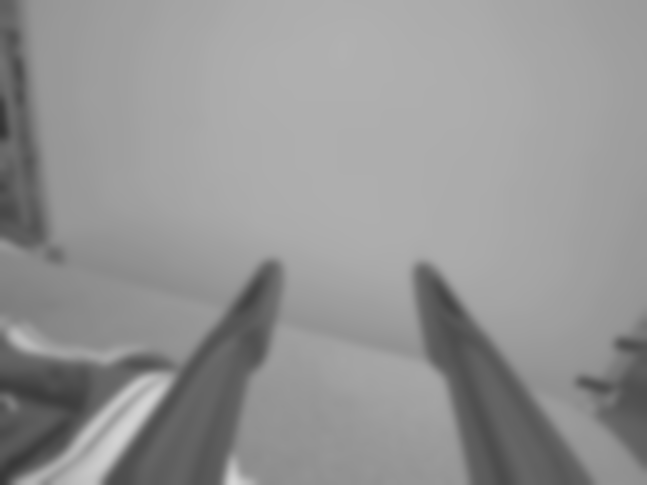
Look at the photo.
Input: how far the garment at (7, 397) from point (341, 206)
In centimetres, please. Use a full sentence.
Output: The Euclidean distance from the garment at (7, 397) to point (341, 206) measures 44.7 cm.
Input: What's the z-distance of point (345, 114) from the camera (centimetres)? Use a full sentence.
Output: In camera coordinates, point (345, 114) has a depth of 50.5 cm.
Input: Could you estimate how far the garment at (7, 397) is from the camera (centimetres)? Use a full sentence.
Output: In camera coordinates, the garment at (7, 397) has a depth of 23.2 cm.
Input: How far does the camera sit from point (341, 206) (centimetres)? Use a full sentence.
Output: Point (341, 206) appears at a camera distance of 55.7 cm.
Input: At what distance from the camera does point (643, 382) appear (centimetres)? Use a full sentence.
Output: From where the picture was taken, point (643, 382) is about 110.8 cm away.
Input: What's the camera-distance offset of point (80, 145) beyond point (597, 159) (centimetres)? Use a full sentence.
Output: The depth of point (80, 145) exceeds that of point (597, 159) by 23.8 cm.
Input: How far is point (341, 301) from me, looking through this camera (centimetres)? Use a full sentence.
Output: The z-distance from the camera to point (341, 301) is 61.8 cm.
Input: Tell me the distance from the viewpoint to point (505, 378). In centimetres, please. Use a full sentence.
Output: From the look of it, point (505, 378) is 6.5 cm from the camera.
